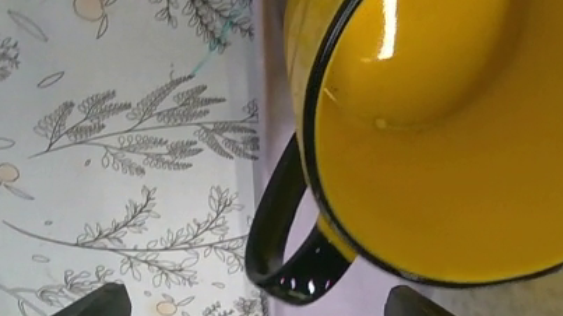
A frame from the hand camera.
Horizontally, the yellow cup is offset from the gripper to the right.
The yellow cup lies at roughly 17 cm from the camera.
